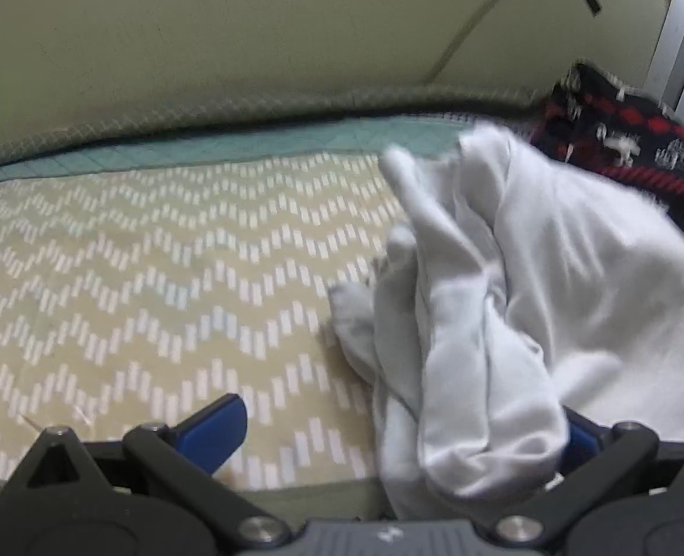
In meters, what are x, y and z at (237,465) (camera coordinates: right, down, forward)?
(-0.044, 0.074, 0.162)

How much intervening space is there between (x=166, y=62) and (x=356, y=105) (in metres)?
0.203

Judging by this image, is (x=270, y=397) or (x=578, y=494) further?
(x=270, y=397)

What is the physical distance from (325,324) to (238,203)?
0.127 meters

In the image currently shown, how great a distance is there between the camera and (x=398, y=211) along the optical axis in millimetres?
305

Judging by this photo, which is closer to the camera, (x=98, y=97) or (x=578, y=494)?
(x=578, y=494)

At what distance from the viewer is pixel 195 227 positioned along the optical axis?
27.3cm

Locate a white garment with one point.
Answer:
(544,280)

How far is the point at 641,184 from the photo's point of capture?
0.320 meters

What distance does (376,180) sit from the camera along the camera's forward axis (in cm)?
33.6

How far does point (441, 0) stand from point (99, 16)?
354 mm

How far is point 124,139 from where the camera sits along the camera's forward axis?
377 millimetres

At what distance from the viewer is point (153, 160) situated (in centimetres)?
34.7

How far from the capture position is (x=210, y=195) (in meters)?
0.306

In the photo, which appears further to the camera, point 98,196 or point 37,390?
point 98,196

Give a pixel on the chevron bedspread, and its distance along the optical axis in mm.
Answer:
(115, 269), 241 mm

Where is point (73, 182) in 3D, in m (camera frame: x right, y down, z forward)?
(-0.229, -0.081, 0.315)

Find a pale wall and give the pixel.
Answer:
(262,10)

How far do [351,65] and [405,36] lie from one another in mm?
66

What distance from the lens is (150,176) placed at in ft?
1.066
